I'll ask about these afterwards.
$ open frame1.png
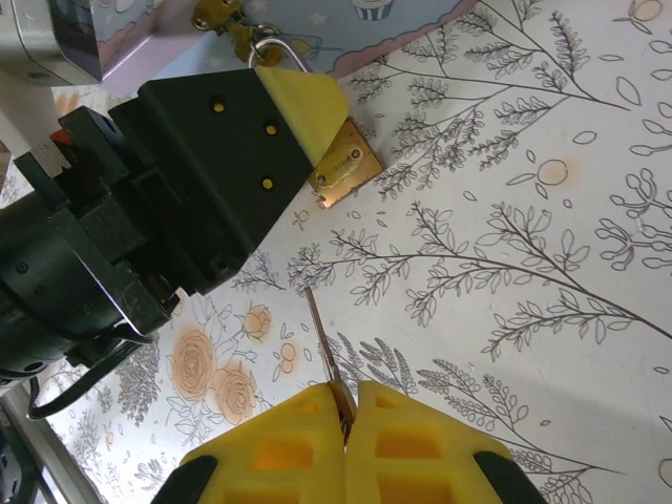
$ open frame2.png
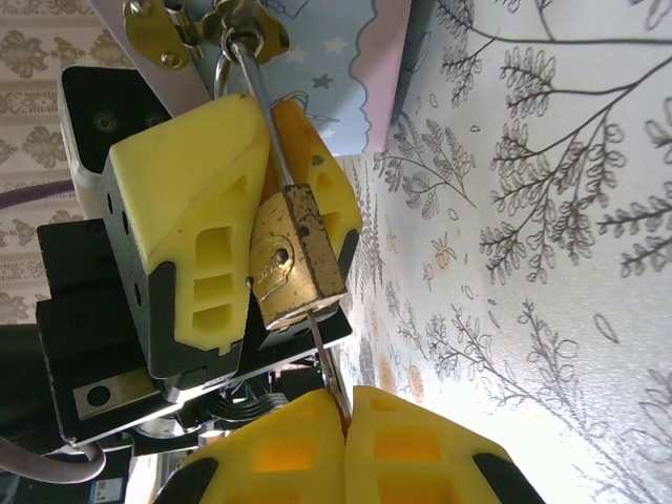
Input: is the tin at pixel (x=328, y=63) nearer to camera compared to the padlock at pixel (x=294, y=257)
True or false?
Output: false
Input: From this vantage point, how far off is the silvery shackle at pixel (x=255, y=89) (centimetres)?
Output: 9 cm
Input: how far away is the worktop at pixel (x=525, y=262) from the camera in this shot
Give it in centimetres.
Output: 9 cm
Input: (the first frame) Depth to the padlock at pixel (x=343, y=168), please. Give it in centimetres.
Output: 18 cm
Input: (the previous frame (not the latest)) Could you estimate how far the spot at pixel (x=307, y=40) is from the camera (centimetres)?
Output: 17 cm
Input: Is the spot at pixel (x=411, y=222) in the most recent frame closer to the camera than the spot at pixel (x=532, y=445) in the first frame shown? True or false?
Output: false
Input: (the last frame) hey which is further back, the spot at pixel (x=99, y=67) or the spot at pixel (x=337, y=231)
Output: the spot at pixel (x=99, y=67)
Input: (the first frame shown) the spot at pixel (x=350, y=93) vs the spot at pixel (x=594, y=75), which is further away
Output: the spot at pixel (x=350, y=93)
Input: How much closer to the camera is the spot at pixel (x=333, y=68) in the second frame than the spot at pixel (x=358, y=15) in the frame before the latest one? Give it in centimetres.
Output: 3 cm
